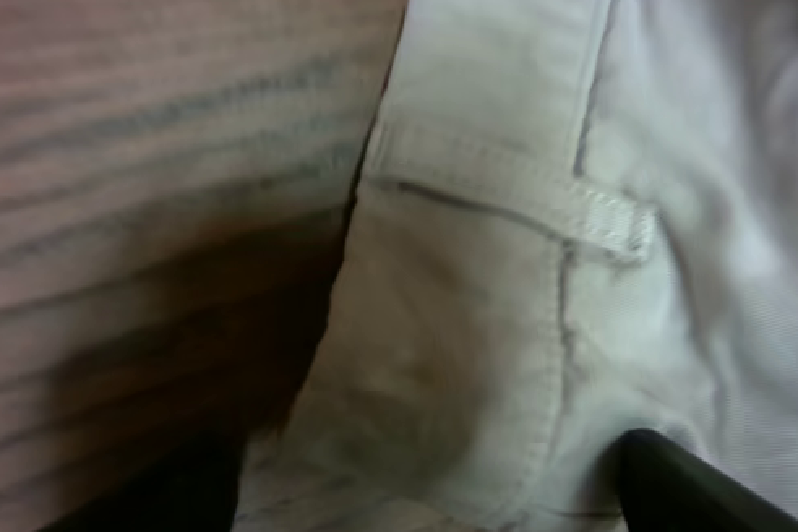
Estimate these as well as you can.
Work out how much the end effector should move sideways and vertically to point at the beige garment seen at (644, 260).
It needs 0.038 m right and 0.034 m up.
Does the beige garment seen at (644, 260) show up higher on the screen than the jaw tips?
Yes.
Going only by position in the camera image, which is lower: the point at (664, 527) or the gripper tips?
In the camera image, the point at (664, 527) appears lower than the gripper tips.
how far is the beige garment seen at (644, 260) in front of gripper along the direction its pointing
0.013 m forward.
